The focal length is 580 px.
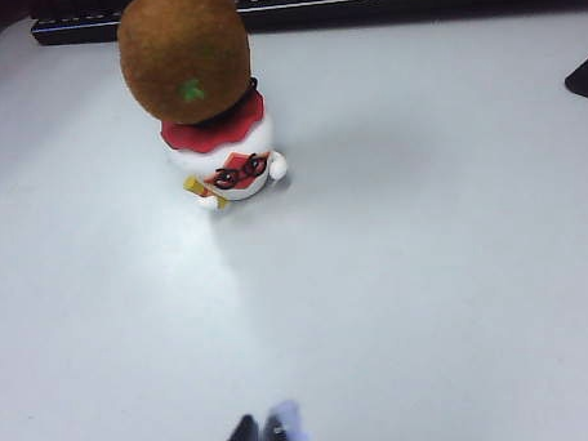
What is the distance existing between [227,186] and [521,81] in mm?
170

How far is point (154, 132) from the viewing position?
35.9cm

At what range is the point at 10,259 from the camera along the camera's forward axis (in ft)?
1.015

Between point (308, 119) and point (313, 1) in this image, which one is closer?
point (308, 119)

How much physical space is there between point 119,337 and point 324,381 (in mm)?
94

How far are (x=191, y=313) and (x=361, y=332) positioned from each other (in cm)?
7.6

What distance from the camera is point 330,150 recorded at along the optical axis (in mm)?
311

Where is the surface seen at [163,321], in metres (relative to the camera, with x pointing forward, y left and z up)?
(0.260, 0.057, -0.044)

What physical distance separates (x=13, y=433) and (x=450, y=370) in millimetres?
171

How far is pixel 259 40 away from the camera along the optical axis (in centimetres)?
40.7

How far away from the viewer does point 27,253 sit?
310 mm

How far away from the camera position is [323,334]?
9.31 inches

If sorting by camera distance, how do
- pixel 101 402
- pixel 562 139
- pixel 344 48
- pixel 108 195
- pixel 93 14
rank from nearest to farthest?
1. pixel 101 402
2. pixel 562 139
3. pixel 108 195
4. pixel 344 48
5. pixel 93 14

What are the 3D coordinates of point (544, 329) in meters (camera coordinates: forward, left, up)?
(0.216, -0.092, -0.040)

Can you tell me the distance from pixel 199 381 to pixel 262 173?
0.101 m

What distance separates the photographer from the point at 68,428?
0.235 meters

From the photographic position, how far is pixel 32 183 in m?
0.351

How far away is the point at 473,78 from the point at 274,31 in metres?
0.155

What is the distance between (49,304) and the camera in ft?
0.924

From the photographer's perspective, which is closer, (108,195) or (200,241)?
(200,241)

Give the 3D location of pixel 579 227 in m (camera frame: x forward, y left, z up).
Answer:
(0.242, -0.119, -0.003)

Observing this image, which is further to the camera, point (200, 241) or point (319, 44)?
point (319, 44)

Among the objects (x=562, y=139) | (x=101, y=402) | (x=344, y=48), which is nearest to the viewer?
(x=101, y=402)
